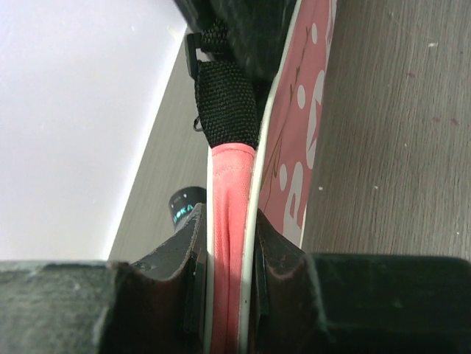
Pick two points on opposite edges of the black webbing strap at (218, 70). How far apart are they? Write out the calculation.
Actual size ≈ 3.7 cm
Opposite edges: (210, 28), (234, 141)
Apparent size = √((234 - 210)² + (141 - 28)²) = 116 px
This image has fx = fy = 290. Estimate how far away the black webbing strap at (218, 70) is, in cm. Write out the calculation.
Depth = focal length × actual size / apparent size = 290 × 3.7 / 116 = 9.2 cm
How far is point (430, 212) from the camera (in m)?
0.248
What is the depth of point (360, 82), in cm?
34.1
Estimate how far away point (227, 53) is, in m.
0.096
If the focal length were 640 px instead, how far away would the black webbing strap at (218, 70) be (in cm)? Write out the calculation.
Depth = focal length × actual size / apparent size = 640 × 3.7 / 116 = 20.4 cm
